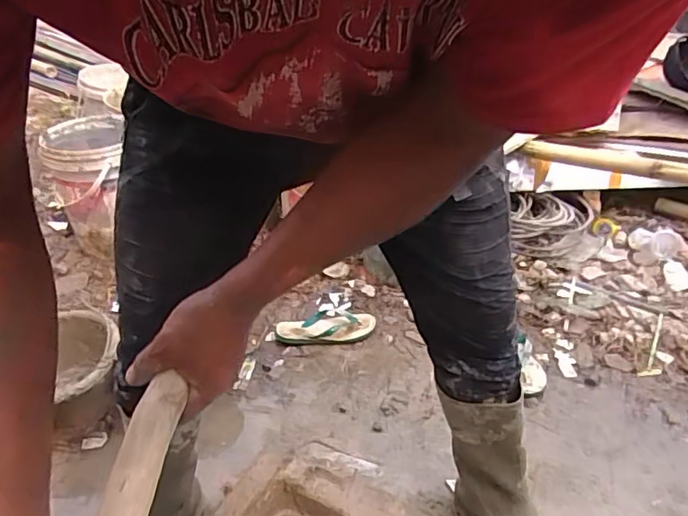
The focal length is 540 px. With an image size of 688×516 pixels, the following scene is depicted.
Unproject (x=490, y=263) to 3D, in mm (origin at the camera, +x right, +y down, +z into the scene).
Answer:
(183, 7, 679)

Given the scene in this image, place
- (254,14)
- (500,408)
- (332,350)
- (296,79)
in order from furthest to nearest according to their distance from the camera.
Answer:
(332,350) > (500,408) > (296,79) > (254,14)

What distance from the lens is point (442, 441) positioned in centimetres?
115.9

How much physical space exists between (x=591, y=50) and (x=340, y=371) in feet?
3.543

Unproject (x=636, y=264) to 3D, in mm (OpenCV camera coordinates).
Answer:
(919, 19, 1703)

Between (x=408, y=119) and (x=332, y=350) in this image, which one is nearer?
(x=408, y=119)

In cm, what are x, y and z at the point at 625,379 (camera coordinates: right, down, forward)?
(68.6, 29.7, 132.1)

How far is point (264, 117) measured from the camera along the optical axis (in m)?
0.435

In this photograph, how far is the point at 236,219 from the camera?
0.637m

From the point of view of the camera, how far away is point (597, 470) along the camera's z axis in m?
1.107

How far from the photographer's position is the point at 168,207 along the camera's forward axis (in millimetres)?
611

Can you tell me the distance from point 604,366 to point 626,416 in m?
0.154

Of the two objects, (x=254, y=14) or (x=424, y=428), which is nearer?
(x=254, y=14)

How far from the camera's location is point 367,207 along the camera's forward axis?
453 millimetres

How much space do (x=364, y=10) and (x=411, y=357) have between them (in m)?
1.139

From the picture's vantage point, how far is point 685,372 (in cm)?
133.8

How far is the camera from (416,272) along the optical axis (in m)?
0.713

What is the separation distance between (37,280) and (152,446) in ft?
0.502

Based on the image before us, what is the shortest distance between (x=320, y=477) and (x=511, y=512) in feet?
1.052

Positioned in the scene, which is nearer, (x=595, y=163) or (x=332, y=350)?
(x=332, y=350)

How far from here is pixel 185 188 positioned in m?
0.609

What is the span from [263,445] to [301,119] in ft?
2.734

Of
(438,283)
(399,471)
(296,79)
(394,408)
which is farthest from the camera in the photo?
(394,408)
